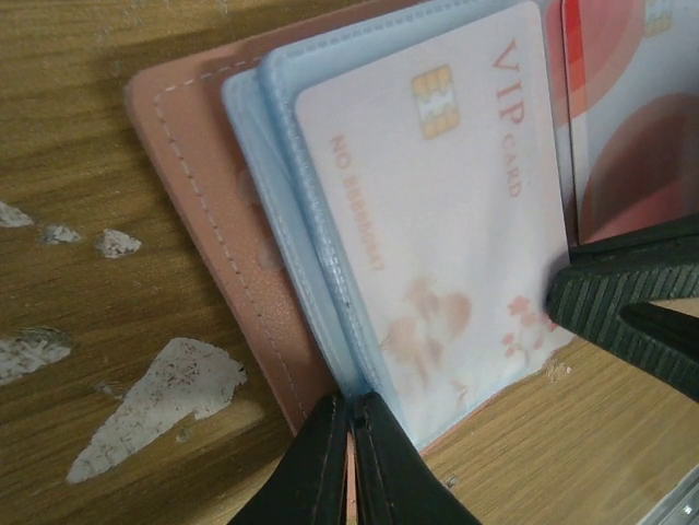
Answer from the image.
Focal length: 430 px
Q1. Does the gap between the lens and point (619, 62) exceed 9.1 centimetres? (yes/no)
A1. Yes.

Q2. Work out how far point (42, 172) is from point (246, 88).
A2. Close to 3.3 centimetres.

Q3. Is point (106, 416) or point (472, 486) the nearer one?
A3. Going with point (106, 416).

Q4. What's the distance from my viewpoint to point (188, 308)?
A4. Approximately 7.8 centimetres.

Q5. What distance separates point (619, 62) from point (188, 308)?
A5. That's roughly 12.5 centimetres.

